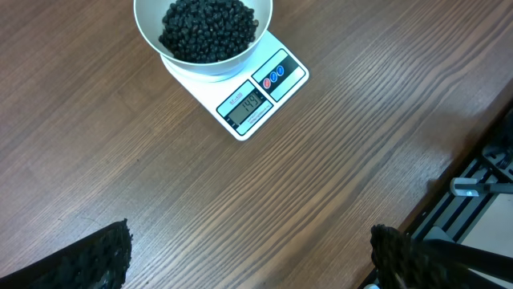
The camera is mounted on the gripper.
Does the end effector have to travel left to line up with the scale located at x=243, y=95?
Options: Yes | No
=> Yes
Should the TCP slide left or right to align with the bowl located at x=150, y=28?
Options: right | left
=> left
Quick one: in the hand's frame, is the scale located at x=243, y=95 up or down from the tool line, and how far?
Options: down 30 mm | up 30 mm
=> down 30 mm
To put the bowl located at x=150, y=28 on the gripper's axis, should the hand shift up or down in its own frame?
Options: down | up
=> up
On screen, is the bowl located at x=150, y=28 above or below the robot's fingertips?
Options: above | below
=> above
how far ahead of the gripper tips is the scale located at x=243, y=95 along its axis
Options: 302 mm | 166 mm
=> 302 mm
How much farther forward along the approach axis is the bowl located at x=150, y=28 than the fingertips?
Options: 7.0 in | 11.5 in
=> 11.5 in
